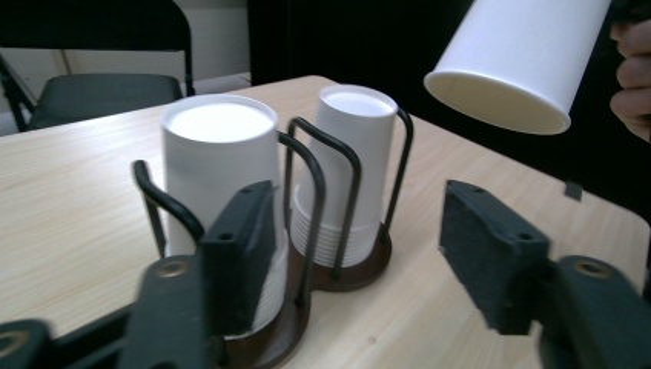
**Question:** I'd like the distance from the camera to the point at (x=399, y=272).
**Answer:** 29.5 cm.

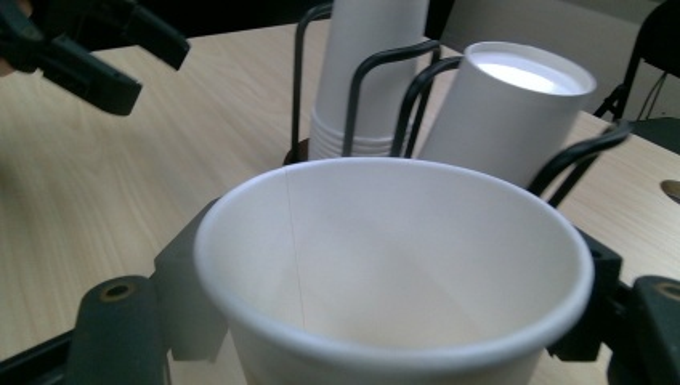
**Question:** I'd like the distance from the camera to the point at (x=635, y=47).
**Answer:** 83.0 cm.

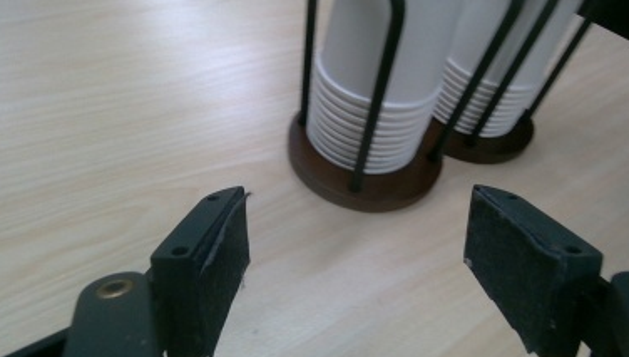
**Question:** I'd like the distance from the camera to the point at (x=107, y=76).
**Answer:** 28.1 cm.

